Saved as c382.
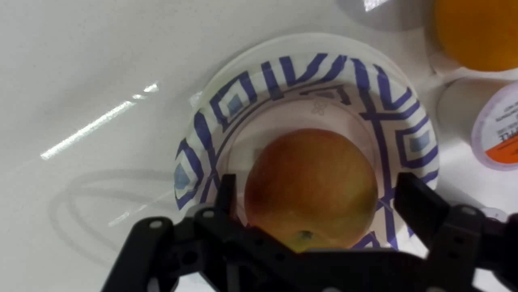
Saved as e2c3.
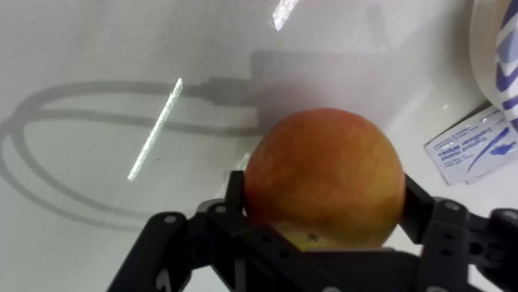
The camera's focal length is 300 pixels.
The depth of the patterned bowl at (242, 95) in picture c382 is 14.4 centimetres.
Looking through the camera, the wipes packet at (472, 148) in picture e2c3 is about 20.7 centimetres away.
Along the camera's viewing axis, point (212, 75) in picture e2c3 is 15.8 centimetres out.
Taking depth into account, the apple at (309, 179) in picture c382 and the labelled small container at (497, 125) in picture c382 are 9.8 centimetres apart.
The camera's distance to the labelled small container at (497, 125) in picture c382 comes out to 14.8 centimetres.
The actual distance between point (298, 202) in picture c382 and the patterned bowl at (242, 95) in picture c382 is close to 5.9 centimetres.
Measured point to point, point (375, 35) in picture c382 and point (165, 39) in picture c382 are 11.9 centimetres apart.
